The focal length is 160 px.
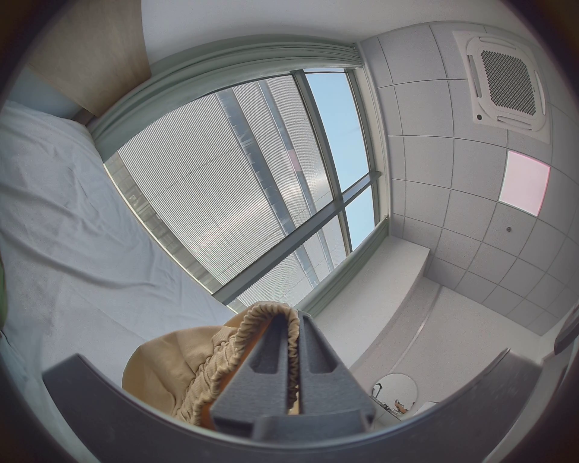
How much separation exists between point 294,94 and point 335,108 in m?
0.59

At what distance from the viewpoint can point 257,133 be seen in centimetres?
109.0

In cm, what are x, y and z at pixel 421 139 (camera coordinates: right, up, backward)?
(152.5, 106.8, -128.4)

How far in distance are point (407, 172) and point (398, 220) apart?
85.4 cm

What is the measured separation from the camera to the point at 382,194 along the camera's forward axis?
7.328 ft

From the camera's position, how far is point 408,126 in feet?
4.33

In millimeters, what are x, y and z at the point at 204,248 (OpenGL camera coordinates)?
(-662, -133, -1127)

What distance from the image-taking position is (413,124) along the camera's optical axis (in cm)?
125.3

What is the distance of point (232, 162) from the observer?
1.06 metres

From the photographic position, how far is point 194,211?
1.00 meters

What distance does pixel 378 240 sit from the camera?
7.858 ft

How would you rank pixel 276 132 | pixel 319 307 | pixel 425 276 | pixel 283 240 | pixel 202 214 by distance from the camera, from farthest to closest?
pixel 425 276, pixel 319 307, pixel 283 240, pixel 276 132, pixel 202 214

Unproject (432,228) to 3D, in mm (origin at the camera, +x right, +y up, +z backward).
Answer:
(2100, 51, -1777)

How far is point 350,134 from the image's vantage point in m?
1.70

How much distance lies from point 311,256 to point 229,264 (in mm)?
907

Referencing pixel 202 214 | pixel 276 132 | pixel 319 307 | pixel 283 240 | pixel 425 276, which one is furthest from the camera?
pixel 425 276

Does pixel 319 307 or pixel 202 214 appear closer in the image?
pixel 202 214

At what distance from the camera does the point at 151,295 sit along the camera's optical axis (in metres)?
0.47

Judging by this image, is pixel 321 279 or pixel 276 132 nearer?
pixel 276 132

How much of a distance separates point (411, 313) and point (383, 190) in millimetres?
2083

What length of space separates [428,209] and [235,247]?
246.6 cm

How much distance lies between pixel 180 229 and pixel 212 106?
89.6cm

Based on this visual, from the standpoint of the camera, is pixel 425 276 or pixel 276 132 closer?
pixel 276 132
